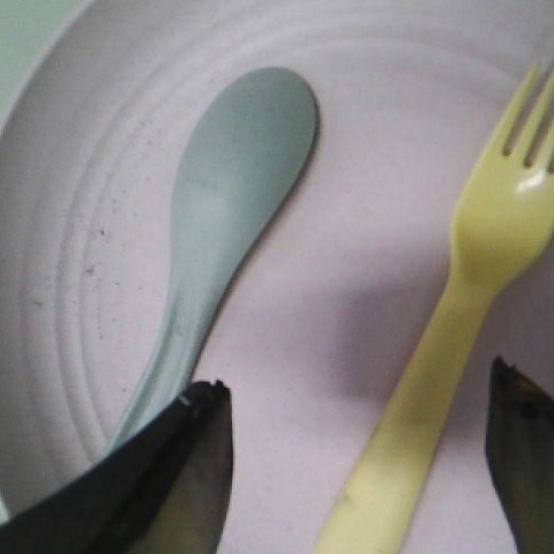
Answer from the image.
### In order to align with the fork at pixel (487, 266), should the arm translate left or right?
Right.

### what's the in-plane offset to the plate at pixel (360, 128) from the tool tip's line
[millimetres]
Right 1 mm; up 50 mm.

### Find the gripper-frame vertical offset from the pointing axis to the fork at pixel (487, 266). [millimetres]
Up 17 mm.

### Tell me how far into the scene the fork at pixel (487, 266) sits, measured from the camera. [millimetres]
153 mm.

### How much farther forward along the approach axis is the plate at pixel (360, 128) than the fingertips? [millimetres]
70 mm.

